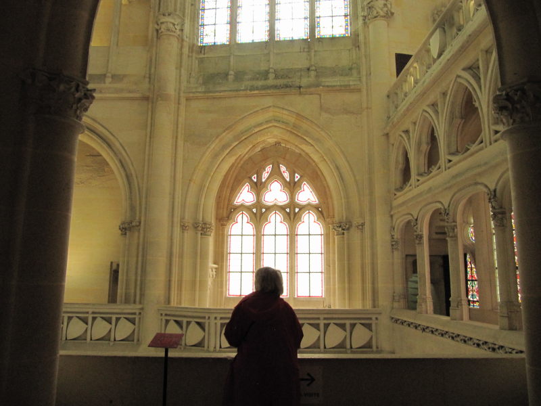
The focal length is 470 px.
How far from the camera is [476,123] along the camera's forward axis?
363 inches

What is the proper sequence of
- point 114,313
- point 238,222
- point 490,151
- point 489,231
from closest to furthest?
point 490,151
point 489,231
point 114,313
point 238,222

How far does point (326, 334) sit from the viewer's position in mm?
9633

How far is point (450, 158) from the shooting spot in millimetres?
7242

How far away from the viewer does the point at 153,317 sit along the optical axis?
10.5 meters

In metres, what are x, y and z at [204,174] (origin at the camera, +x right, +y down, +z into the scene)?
(-1.64, -0.72, 11.63)

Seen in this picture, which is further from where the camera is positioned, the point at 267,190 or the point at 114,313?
the point at 267,190

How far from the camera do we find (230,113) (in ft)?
38.5

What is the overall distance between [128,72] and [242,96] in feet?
10.0

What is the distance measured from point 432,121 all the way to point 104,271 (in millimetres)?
10374

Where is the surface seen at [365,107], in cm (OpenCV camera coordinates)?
(228, -230, 1123)

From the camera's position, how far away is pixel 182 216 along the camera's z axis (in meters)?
11.4

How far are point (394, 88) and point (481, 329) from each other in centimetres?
606

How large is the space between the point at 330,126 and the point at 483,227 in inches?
177

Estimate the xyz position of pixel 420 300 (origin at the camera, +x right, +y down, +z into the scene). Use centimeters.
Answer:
(278, 179, 862)

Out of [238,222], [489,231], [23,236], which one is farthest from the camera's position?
[238,222]

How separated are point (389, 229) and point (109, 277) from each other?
829cm

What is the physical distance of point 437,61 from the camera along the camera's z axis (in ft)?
24.3

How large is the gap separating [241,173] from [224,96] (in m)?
4.48

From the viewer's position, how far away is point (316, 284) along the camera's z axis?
14.6 m

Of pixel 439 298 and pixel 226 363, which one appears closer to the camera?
pixel 226 363

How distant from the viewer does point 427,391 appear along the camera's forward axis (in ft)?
12.4

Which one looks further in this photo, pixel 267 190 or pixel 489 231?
pixel 267 190
